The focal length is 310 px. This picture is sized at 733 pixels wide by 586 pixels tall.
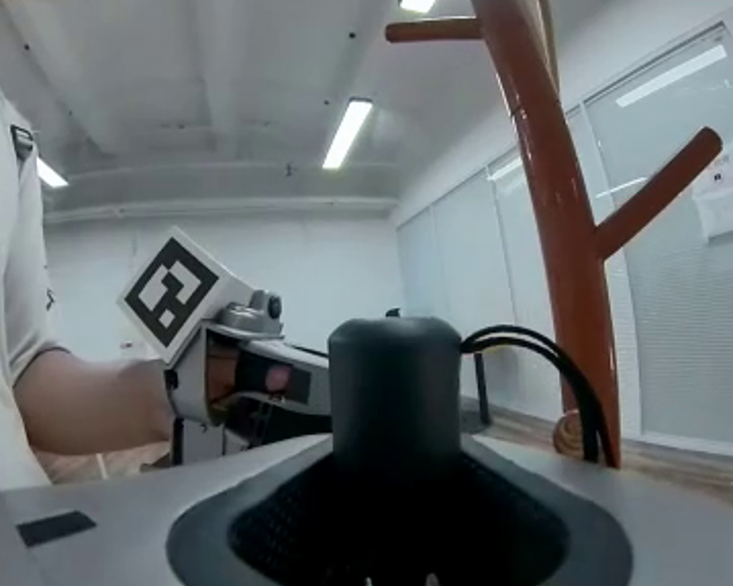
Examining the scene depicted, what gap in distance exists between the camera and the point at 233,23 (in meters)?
2.27

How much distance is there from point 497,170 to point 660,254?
165.6 cm

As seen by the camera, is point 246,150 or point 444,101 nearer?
point 444,101

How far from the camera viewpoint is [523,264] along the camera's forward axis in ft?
8.03

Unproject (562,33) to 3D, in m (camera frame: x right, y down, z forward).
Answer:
(1.440, -1.998, 1.638)

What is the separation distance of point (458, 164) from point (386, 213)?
6.532ft

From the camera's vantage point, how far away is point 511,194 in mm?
2487

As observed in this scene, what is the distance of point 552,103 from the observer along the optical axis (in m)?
0.14

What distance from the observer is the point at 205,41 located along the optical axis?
94.69 inches

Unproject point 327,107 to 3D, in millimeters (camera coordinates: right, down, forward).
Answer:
(-535, -2356, 3586)

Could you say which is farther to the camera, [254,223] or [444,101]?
[254,223]

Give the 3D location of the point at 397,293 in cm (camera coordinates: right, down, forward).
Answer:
(47.8, 0.1, 482.2)

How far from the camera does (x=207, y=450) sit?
186 mm

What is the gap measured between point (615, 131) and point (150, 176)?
220.16 inches

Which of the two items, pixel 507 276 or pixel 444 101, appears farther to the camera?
pixel 444 101

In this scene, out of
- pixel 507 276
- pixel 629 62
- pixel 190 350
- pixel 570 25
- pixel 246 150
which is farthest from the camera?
pixel 246 150

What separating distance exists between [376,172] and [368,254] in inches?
54.40

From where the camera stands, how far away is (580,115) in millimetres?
1689

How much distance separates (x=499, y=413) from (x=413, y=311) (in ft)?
7.04

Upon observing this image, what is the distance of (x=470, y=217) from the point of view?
307.1 centimetres

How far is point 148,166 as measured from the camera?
395.0cm

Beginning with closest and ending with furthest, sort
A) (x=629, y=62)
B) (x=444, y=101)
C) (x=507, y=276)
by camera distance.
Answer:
(x=629, y=62), (x=507, y=276), (x=444, y=101)

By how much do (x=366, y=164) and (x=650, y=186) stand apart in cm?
452.8
